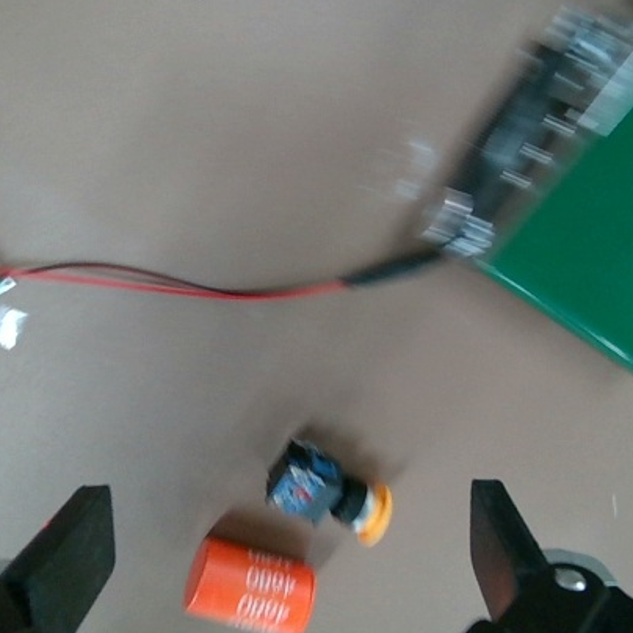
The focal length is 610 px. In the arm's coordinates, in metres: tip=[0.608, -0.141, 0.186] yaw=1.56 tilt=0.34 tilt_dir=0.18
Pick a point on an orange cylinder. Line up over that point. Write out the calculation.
Orange cylinder: at (240, 588)
Where the gripper would land: (290, 236)
Error right in the image ≈ -0.044 m
Error up in the image ≈ -0.230 m
Image right, in the arm's axes = (cos(yaw), sin(yaw)) = (cos(1.56), sin(1.56)) = (0.011, 1.000)
Image up, in the arm's axes = (-sin(yaw), cos(yaw)) = (-1.000, 0.011)
Move = error right · image right + error up · image up = -0.044 · (0.011, 1.000) + (-0.230) · (-1.000, 0.011) = (0.230, -0.047) m
Target = tip + move = (0.608, -0.141) + (0.230, -0.047) = (0.838, -0.188) m
Length of the move = √(0.230² + (-0.047)²) = 0.235 m
Lined up to begin with (within 0.02 m)? 0.235 ≥ 0.02, so no
